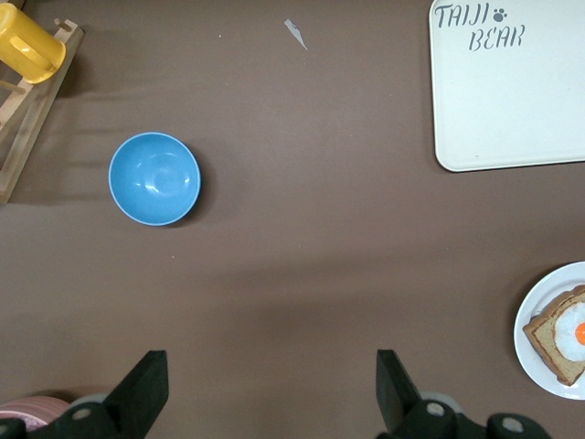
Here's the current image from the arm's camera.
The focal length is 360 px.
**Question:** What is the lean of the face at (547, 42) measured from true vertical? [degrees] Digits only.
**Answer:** 90

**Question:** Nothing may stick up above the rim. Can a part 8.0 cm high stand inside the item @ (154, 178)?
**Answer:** no

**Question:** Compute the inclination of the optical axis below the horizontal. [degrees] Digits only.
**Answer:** 84

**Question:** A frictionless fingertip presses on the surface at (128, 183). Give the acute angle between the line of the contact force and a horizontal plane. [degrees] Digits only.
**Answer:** 42

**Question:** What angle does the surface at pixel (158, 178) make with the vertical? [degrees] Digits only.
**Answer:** 79

